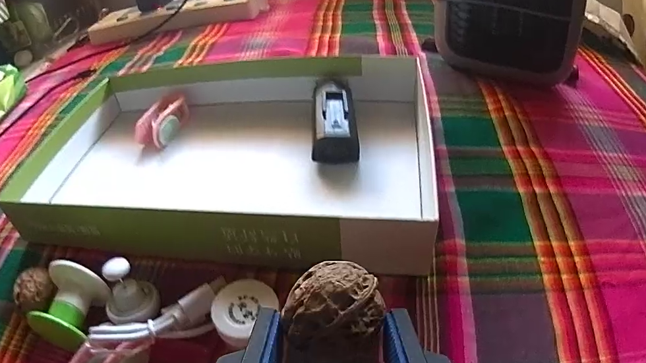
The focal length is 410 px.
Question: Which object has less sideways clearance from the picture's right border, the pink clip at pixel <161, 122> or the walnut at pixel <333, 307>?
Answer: The walnut.

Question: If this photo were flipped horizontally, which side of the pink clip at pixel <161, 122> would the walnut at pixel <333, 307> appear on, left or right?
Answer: Left.

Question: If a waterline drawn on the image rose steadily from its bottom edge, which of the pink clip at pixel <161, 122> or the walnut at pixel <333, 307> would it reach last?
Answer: The pink clip.

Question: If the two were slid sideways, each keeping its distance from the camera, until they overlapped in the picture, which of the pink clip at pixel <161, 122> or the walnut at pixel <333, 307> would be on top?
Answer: The walnut.

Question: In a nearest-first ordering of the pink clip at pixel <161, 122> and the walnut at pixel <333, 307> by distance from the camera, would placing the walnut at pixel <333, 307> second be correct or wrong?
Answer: Wrong.

